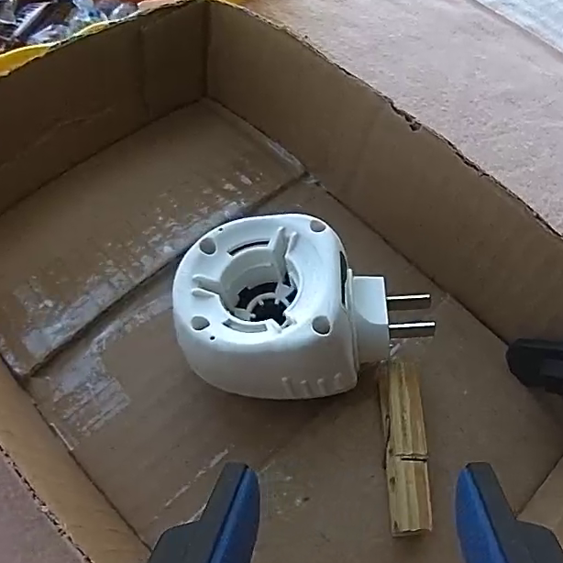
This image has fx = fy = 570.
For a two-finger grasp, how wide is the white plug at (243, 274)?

6 cm

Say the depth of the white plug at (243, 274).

18 cm

